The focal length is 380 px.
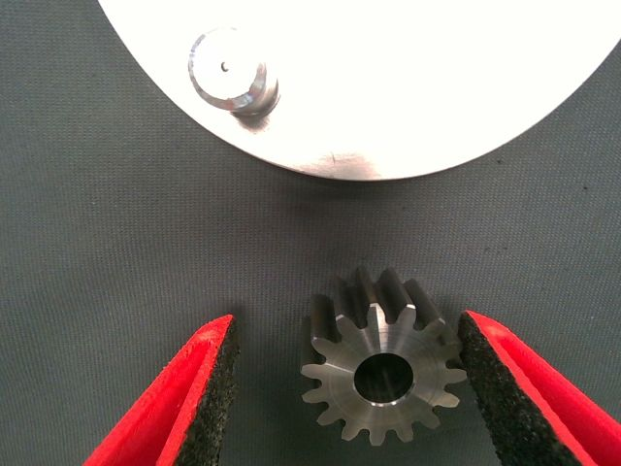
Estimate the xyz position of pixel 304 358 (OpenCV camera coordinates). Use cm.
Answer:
(-0.2, 2.9, 9.3)

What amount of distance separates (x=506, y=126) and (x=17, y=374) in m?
0.163

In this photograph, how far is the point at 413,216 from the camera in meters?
0.108

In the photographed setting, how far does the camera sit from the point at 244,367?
119 millimetres

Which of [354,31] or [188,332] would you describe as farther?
[188,332]

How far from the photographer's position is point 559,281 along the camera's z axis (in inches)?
4.46

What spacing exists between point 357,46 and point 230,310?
0.264 ft

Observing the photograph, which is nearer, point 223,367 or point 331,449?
point 223,367

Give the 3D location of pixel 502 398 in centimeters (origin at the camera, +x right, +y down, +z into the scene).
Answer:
(3.8, 3.2, 7.5)

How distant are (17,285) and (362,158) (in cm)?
10.8

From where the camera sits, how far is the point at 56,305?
0.371ft

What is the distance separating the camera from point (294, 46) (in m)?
0.086

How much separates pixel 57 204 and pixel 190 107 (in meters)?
0.048

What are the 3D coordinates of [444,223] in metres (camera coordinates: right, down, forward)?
(0.038, -0.005, 0.108)

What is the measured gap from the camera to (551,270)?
0.112m

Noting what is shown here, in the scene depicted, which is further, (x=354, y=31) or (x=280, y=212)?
(x=280, y=212)

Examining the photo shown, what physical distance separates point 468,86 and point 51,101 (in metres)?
0.105

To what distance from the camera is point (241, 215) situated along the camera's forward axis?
4.20 inches

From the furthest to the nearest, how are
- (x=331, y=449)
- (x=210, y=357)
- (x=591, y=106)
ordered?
(x=331, y=449)
(x=591, y=106)
(x=210, y=357)

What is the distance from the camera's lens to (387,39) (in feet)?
0.282

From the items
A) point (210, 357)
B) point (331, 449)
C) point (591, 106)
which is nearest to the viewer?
point (210, 357)

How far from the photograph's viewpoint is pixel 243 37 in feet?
0.208

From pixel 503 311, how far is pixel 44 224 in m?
0.139
